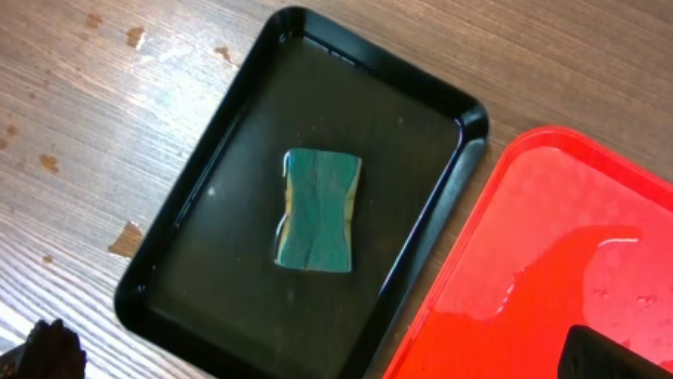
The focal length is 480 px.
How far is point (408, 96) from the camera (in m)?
0.395
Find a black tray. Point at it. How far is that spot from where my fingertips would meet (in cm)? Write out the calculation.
Where the fingertips would meet: pixel (317, 353), depth ~ 9.5 cm
Black tray: pixel (277, 327), depth ~ 38.0 cm
Forward = object depth - fingertip depth = 38.0 - 9.5 = 28.5 cm
Right of the fingertips ~ -3.4 cm
Down from the fingertips ~ 8.1 cm
Total distance = sqrt(forward**2 + right**2 + down**2) = sqrt(28.5**2 + (-3.4)**2 + 8.1**2) = 29.8 cm
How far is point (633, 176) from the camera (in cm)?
38.7
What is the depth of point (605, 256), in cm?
39.0
